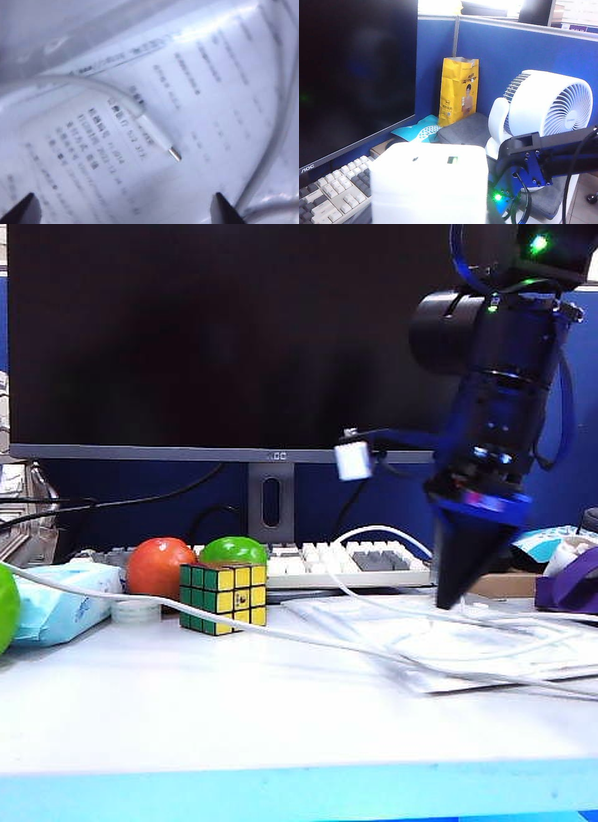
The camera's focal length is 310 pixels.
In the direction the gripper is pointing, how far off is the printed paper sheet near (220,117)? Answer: 2.0in
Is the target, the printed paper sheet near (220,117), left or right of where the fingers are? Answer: right
